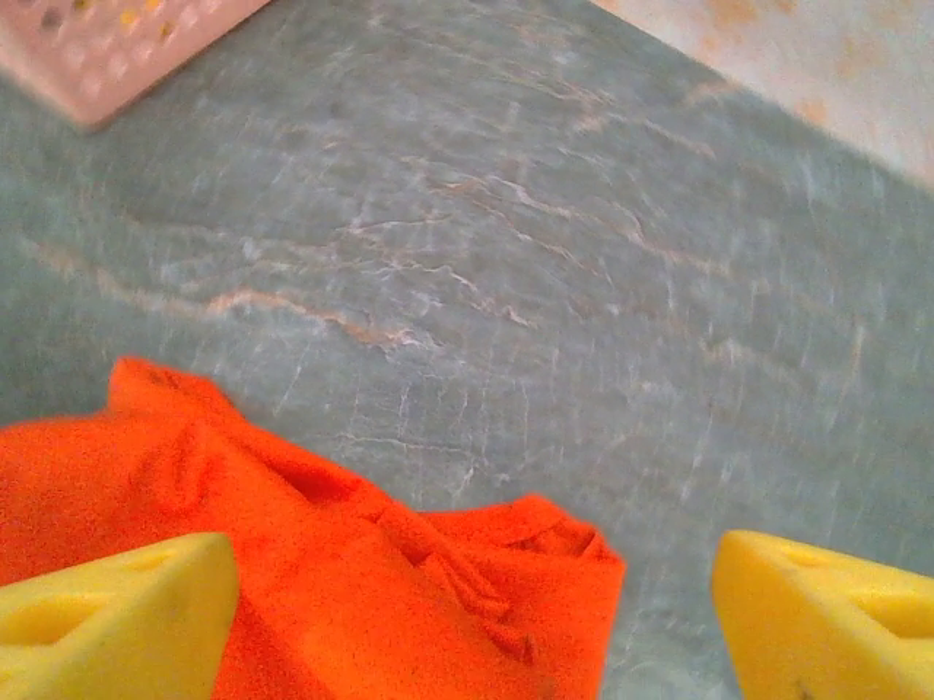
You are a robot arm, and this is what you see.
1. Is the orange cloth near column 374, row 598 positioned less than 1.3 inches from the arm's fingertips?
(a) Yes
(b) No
(b) No
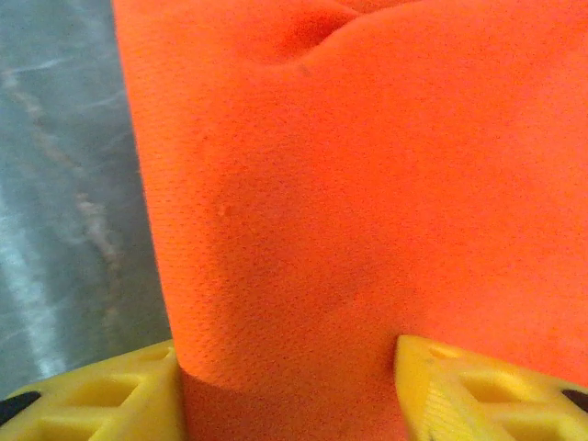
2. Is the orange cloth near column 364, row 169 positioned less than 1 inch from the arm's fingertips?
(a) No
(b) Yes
(a) No
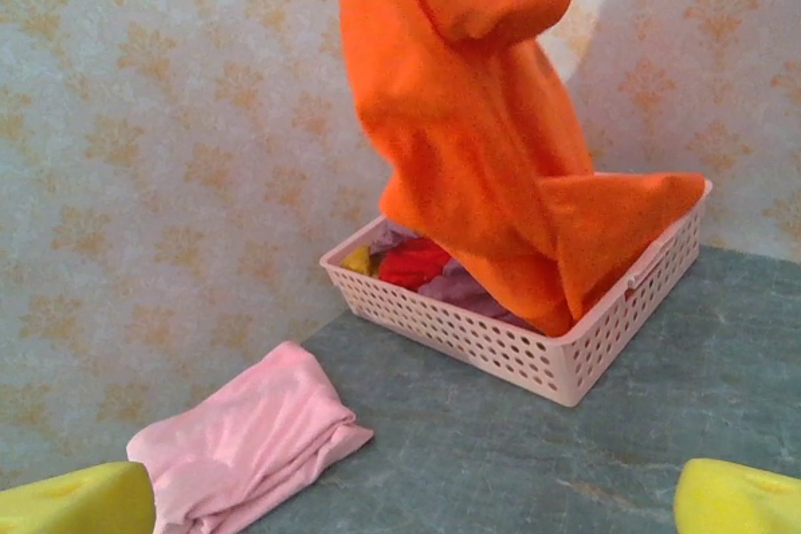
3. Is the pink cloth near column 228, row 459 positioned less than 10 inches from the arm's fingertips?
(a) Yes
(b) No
(b) No
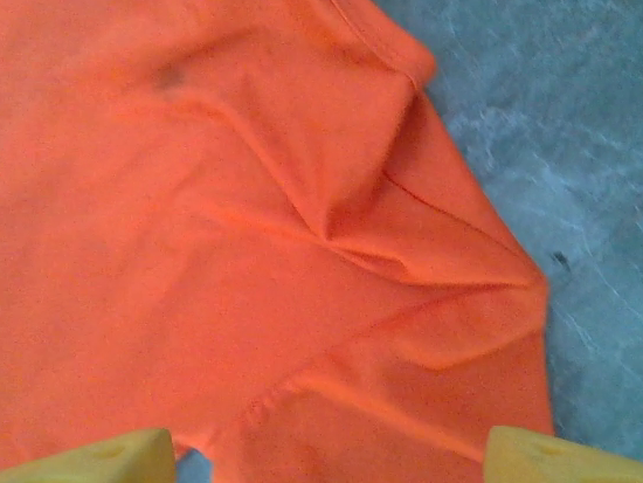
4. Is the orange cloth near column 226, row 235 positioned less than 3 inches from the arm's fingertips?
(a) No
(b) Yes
(a) No
